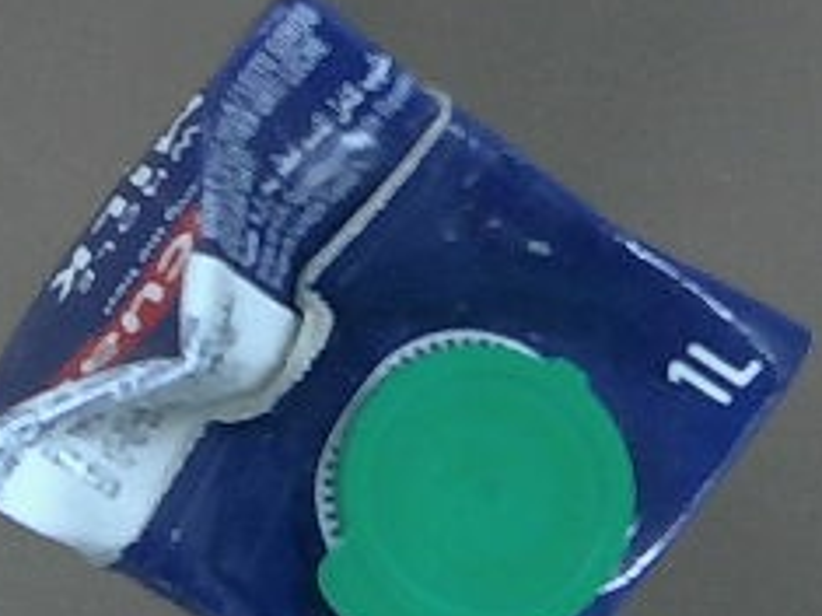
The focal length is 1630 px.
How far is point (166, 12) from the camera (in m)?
0.371
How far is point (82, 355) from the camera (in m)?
0.210
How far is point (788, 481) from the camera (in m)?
0.366
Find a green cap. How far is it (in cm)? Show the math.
Location: (487, 488)
Edge pixels: (327, 593), (603, 409)
Apparent span = sqrt((603 - 327)**2 + (593 - 409)**2) = 332 px
Actual span ~ 3.5 cm
Distance from the camera = focal length * actual span / apparent span = 1630 * 3.5 / 332 = 17.2 cm
